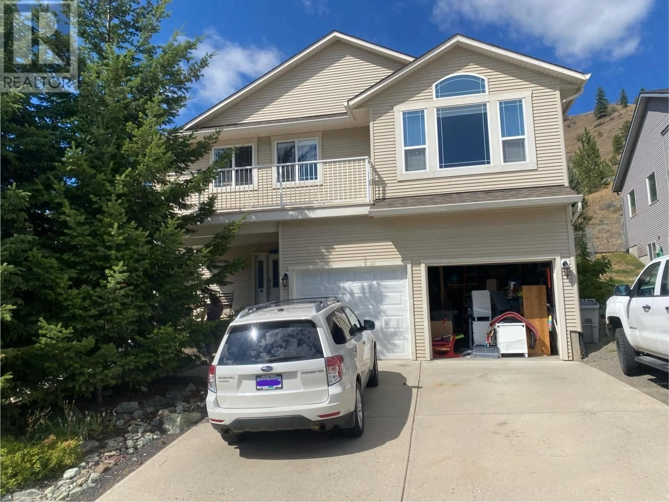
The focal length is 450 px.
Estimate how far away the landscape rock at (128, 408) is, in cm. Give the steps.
Edges: (115, 408), (139, 407)
Actual size ≈ 39.6 cm
Apparent size = √((139 - 115)² + (408 - 407)²) = 24 px
Depth = focal length × actual size / apparent size = 450 × 39.6 / 24 = 742.5 cm
